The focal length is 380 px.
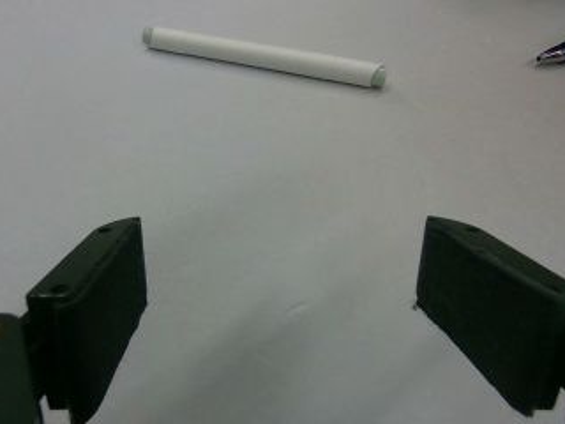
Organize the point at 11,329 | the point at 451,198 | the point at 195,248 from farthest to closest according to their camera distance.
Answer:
the point at 451,198 → the point at 195,248 → the point at 11,329

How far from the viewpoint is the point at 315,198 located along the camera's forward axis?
17.4 cm

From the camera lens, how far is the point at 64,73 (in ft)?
0.721

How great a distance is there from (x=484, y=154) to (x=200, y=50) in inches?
6.55

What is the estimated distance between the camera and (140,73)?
222mm

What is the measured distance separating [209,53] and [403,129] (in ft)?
0.396

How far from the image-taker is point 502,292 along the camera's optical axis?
0.247 ft

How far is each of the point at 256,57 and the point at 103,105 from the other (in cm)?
9.1

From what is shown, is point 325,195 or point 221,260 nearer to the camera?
point 221,260

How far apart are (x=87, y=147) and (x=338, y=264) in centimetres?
13.6

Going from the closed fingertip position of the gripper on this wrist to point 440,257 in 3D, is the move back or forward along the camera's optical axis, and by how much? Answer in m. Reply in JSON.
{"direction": "back", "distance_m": 0.022}

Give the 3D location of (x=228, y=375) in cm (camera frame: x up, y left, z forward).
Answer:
(-5.6, 1.9, 12.9)

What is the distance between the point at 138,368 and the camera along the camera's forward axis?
0.420 ft

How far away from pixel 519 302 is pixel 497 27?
0.836ft

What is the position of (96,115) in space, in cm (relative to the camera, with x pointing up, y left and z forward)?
(5.2, 10.2, 20.0)

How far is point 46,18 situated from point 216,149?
181 mm

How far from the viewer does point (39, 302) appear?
2.35 inches

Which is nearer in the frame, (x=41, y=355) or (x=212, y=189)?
(x=41, y=355)

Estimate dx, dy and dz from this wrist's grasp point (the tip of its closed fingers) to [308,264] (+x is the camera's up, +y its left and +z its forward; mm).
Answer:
(-13, -10, 41)

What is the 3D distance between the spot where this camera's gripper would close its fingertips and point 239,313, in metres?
0.044

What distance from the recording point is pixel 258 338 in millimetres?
137

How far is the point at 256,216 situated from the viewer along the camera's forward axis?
6.59 inches

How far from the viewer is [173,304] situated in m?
0.142

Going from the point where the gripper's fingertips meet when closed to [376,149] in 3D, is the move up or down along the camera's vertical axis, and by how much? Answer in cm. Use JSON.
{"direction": "up", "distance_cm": 3.8}

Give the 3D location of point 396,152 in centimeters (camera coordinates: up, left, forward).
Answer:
(2.9, -5.5, 19.3)

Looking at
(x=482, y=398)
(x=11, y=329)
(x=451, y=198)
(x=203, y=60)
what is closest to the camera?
(x=11, y=329)

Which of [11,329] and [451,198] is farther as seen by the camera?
[451,198]
